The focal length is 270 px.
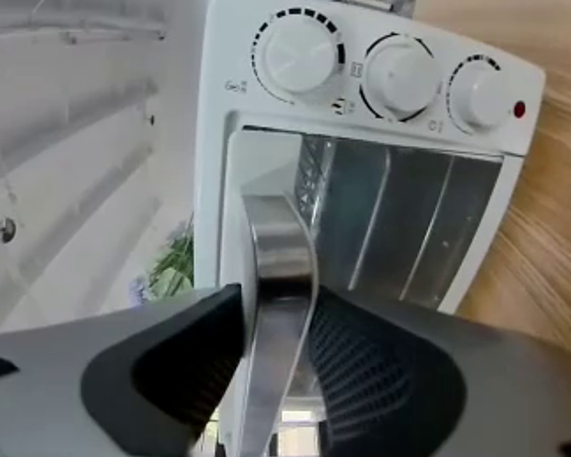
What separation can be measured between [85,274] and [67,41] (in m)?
3.703

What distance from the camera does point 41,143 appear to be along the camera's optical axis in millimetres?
2358

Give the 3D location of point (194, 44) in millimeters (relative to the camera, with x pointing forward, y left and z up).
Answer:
(4549, 1958, 3792)

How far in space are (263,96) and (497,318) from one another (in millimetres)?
286

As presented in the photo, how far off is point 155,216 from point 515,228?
295.15 inches

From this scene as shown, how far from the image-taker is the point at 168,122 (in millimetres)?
5530

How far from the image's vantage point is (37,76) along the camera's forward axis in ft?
6.593

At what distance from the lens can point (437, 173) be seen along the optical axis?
18.1 cm

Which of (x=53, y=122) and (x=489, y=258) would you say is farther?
(x=53, y=122)

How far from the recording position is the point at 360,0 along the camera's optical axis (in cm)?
187.3

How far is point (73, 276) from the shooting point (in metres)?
3.729

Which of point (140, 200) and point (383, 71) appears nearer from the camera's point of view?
point (383, 71)

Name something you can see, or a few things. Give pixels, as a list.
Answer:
- toaster oven handle (275,300)

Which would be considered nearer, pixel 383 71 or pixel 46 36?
pixel 383 71

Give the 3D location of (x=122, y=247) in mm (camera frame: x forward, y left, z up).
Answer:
(5371, 3520, -557)

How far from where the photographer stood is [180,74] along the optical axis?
16.105 ft

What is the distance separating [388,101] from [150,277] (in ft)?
1.015

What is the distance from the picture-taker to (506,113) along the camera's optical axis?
0.143 metres
